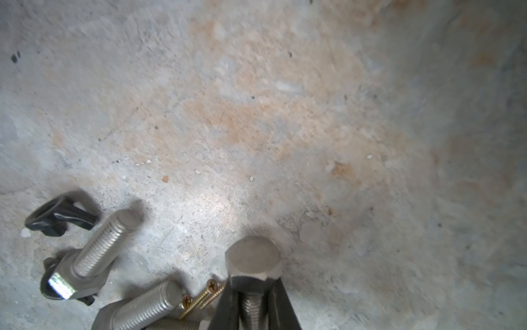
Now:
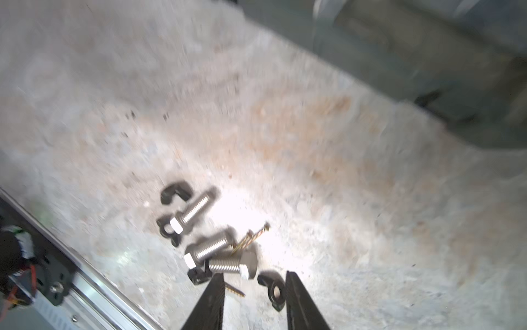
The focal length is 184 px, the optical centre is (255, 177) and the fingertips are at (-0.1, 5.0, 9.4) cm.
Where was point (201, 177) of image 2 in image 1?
[110, 182]
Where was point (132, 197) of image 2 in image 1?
[0, 222]
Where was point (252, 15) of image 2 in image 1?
out of view
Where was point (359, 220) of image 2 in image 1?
[426, 256]
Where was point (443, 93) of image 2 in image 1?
out of view
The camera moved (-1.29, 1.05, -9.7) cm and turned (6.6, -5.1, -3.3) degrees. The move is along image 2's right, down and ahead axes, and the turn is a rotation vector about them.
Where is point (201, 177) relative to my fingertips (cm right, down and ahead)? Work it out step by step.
Same point in image 1: (110, 182)
Lens distortion: small
Corrected for the turn = (110, 182) rotated by (-6.6, 5.1, 3.3) degrees = (133, 195)
Parallax in x = 133 − 201 = -68 px
Pixels from centre = 133 − 255 = -122 px
Depth = (focal length × move right − pixels from centre × move ahead) / parallax = (184 × (-1.29) − (-122) × (-9.7)) / (-68) = (-237.36 − 1183.4) / (-68) = -1420.76 / (-68) = 20.9 cm
Right of the camera = (x − centre x) × depth / focal length = (201 − 255) × 20.9 / 184 = -6.1 cm
Down from the camera = (y − centre y) × depth / focal length = (177 − 177) × 20.9 / 184 = 0.0 cm
Offset = (right, down, depth) − fingertips = (-6.1, 0.0, 20.9) − (-0.1, 5.0, 9.4) = (-6.0, -5.0, 11.5) cm
Between the fingers? no
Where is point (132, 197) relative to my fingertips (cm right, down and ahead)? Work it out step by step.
Same point in image 1: (0, 222)
Lens distortion: small
Corrected for the turn = (0, 222) rotated by (-6.6, 5.1, 3.3) degrees = (34, 226)
Parallax in x = 34 − 132 = -98 px
Pixels from centre = 34 − 255 = -221 px
Depth = (focal length × move right − pixels from centre × move ahead) / parallax = (184 × (-1.29) − (-221) × (-9.7)) / (-98) = (-237.36 − 2143.7) / (-98) = -2381.06 / (-98) = 24.3 cm
Right of the camera ≈ -16.1 cm
Down from the camera ≈ 2.4 cm
Offset = (right, down, depth) − fingertips = (-16.1, 2.4, 24.3) − (-0.1, 5.0, 9.4) = (-16.0, -2.6, 14.9) cm
Between the fingers? no
